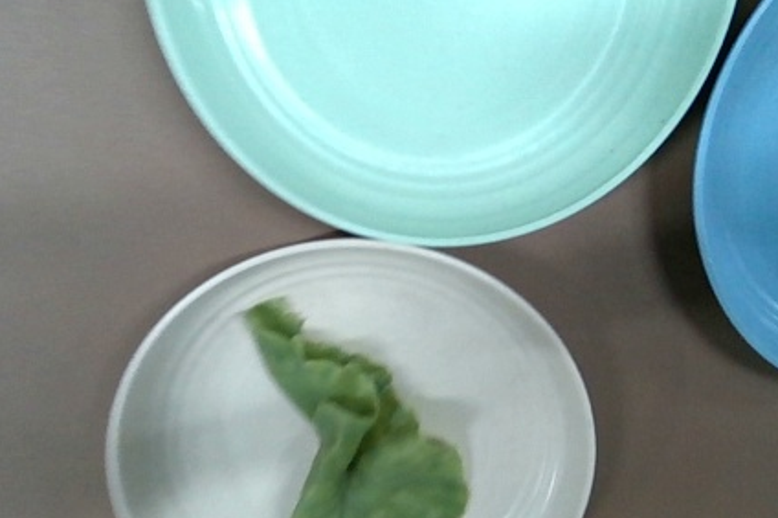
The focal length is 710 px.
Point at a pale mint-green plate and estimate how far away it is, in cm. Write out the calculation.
Location: (437, 46)
Endpoints: (162, 48), (718, 48)
Size in the image = 718 - 162 = 556 px
Actual size ~ 18.8 cm
Depth = focal length * actual size / size in the image = 710 * 18.8 / 556 = 24.0 cm
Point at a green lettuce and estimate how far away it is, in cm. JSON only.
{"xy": [384, 495], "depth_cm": 30.3}
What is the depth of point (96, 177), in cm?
27.3
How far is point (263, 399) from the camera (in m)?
0.301
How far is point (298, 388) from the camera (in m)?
0.294
